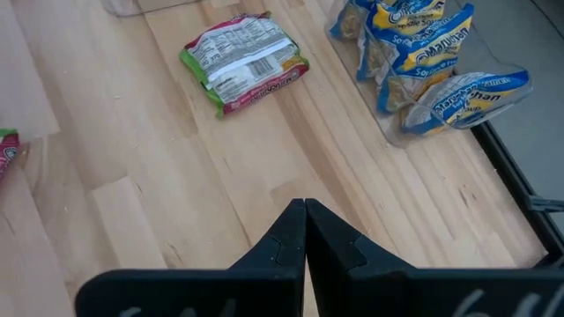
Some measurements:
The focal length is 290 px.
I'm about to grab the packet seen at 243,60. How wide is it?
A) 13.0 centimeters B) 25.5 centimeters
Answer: A
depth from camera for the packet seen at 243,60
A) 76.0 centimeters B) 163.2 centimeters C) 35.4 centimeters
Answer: C
